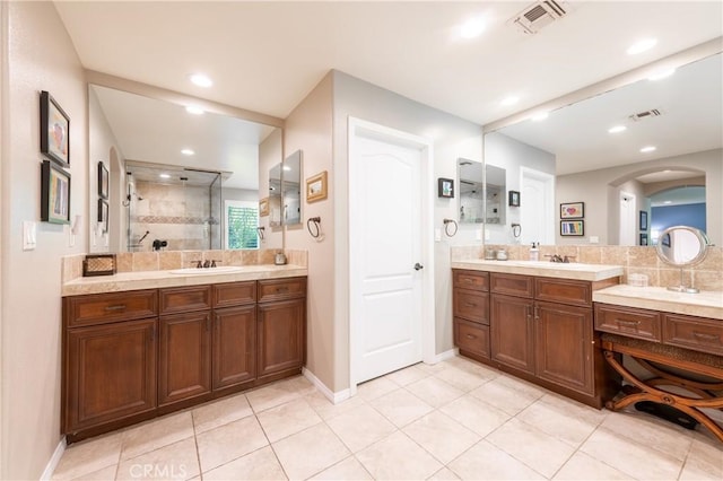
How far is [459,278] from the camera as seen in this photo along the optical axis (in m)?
3.05

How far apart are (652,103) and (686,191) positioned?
739 millimetres

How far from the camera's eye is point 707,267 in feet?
6.78

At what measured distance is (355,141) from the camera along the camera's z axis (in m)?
2.40

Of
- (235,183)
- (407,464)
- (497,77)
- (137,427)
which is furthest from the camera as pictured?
(235,183)

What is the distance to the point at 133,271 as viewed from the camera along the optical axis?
2.41 metres

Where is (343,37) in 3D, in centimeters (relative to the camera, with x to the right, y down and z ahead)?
(-12, -134, 192)

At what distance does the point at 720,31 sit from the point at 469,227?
2150mm

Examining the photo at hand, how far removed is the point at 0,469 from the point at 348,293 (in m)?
1.82

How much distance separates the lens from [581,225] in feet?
8.84

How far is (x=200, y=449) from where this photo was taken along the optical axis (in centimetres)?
172

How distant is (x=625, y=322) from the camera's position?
196cm

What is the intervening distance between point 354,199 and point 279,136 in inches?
51.9

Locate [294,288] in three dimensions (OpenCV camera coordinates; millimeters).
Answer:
(-600, 428, 2586)

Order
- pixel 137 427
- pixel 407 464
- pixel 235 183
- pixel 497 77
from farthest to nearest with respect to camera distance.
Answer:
1. pixel 235 183
2. pixel 497 77
3. pixel 137 427
4. pixel 407 464

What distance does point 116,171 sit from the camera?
2.45 metres

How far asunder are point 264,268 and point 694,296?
10.3 feet

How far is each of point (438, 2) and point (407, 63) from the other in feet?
1.88

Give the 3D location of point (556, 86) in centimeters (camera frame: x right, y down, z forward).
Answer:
(171, -135, 254)

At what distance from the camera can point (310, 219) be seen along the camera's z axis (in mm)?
2559

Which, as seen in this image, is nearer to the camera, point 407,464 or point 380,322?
point 407,464

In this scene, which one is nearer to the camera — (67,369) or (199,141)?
(67,369)

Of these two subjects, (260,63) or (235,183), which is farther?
(235,183)
